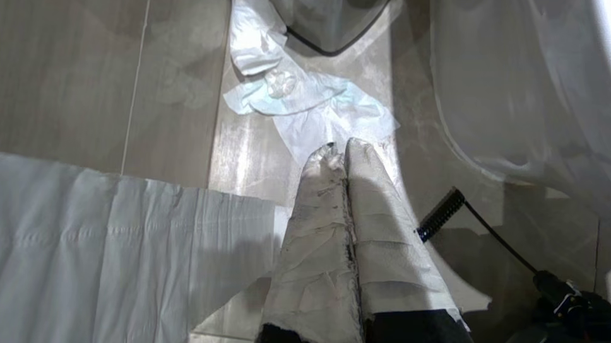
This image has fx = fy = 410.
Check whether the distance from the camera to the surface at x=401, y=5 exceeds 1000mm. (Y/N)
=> N
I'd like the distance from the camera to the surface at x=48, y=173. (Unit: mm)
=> 126mm
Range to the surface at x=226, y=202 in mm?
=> 379mm
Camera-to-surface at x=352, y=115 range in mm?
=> 676mm
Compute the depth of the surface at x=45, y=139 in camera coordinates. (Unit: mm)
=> 282mm
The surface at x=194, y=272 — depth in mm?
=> 291mm
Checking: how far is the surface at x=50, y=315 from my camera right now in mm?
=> 137mm
